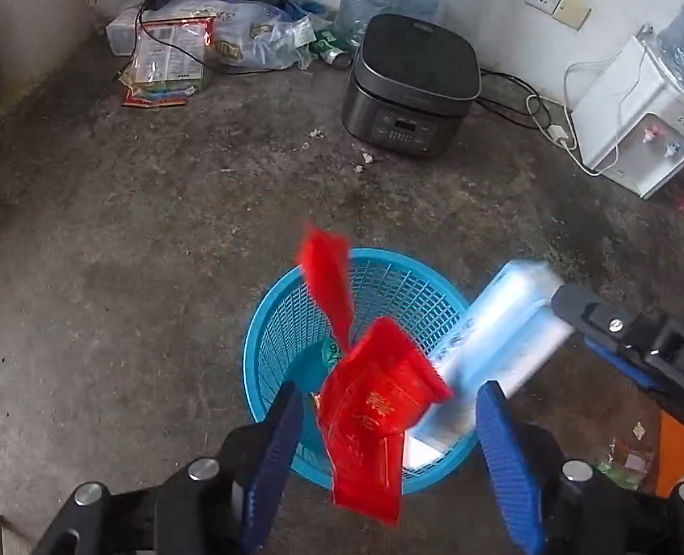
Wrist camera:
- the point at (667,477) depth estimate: 54 cm
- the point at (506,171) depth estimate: 86 cm
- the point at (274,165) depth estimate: 75 cm
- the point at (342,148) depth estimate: 79 cm
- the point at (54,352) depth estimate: 53 cm
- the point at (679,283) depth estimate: 85 cm
